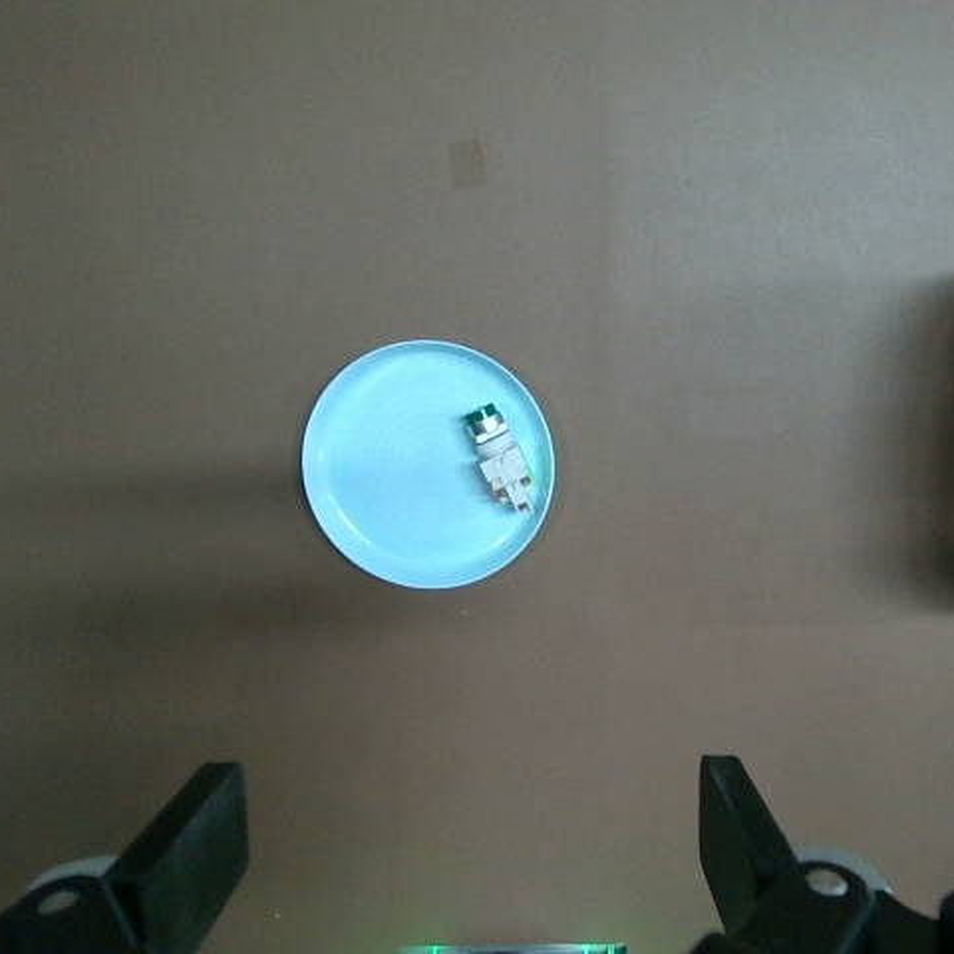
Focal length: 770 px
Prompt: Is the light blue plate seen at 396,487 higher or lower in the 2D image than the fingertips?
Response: The light blue plate seen at 396,487 is higher in the 2D image.

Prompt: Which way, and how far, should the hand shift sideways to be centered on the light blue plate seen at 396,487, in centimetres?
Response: Should be 8.7 centimetres to the left.

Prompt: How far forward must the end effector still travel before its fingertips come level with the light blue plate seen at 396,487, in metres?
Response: I'd say 0.417 metres.

